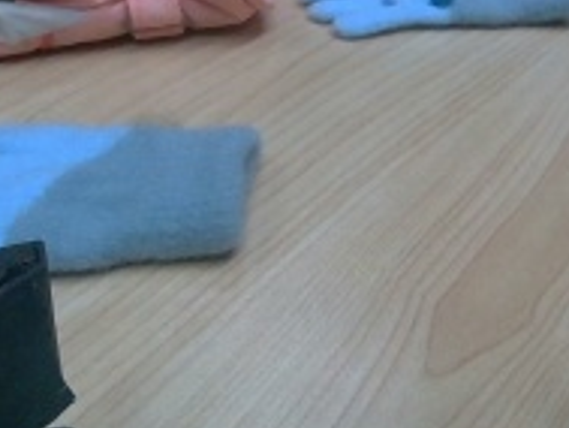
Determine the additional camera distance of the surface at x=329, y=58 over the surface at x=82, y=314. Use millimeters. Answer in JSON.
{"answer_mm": 115}
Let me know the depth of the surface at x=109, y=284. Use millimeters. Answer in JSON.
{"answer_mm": 181}
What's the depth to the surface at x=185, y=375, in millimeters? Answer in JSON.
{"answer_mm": 156}
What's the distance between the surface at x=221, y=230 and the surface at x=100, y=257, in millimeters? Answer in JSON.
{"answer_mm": 34}
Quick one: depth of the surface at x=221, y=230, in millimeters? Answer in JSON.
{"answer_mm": 185}
